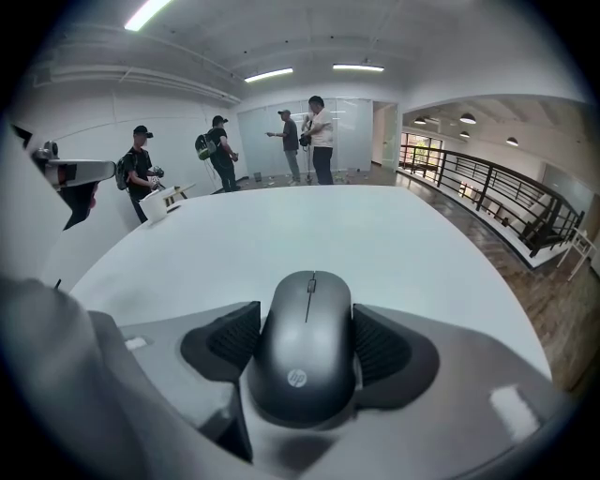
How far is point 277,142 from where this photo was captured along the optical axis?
3.684m

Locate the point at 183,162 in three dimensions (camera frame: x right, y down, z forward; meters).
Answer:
(-2.376, -1.598, 2.104)

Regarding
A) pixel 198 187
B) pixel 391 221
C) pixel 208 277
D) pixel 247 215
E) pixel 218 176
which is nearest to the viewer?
pixel 208 277

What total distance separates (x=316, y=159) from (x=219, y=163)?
5.229ft

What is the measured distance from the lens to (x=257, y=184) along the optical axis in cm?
360.8

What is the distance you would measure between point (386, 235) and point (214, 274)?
0.222 metres

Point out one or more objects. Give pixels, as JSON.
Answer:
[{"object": "dark grey computer mouse", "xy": [305, 352]}]

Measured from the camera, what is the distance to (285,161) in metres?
4.031

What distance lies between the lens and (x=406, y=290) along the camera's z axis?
0.110 meters

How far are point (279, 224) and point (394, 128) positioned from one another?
5.358 m

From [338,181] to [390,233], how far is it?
10.606ft

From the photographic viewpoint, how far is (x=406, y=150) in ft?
12.343

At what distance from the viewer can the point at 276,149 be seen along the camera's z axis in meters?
3.824

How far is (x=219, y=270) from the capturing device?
150 mm

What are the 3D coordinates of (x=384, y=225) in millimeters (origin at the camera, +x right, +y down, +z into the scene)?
(124, -26, 197)

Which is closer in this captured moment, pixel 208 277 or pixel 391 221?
pixel 208 277

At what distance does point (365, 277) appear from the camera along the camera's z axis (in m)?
0.128

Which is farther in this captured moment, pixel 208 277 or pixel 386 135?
pixel 386 135
